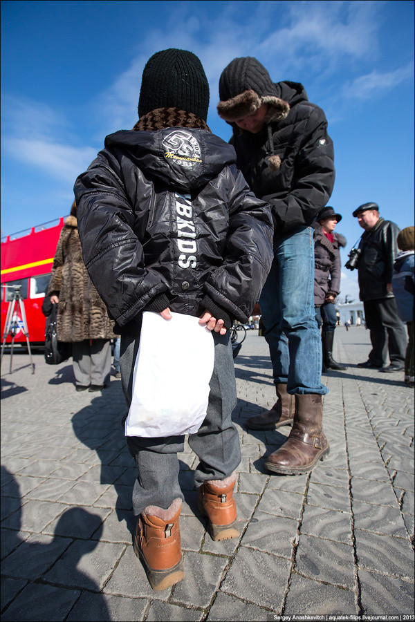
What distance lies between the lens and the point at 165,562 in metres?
1.29

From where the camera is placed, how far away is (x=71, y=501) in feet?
6.25

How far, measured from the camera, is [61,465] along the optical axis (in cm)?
239

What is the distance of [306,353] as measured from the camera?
2.29 meters

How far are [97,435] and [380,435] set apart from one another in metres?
2.34

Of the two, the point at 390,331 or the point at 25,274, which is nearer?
the point at 390,331

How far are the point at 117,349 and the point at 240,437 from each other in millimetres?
3934

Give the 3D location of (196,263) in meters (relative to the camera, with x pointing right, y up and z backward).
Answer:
(-0.05, 0.20, -1.44)

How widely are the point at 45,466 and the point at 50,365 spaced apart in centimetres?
616

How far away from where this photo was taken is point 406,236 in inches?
178

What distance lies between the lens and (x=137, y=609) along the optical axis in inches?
46.6

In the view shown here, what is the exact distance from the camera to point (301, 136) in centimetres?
229

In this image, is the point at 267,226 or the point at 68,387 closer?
the point at 267,226

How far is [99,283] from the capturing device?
1.28 m

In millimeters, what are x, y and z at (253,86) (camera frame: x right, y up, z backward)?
(293, 1436, -2160)

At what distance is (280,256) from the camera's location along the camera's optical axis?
2430mm

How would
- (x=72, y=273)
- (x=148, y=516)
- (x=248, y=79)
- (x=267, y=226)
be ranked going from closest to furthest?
(x=148, y=516), (x=267, y=226), (x=248, y=79), (x=72, y=273)

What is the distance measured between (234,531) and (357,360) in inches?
256

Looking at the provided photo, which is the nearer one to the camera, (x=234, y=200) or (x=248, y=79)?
(x=234, y=200)

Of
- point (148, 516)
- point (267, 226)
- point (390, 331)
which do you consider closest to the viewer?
point (148, 516)

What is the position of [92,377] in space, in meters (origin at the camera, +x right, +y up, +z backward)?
(-1.61, -0.93, -4.73)

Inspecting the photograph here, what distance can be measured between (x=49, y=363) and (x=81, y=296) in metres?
0.94

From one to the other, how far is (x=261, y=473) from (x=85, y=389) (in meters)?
3.49
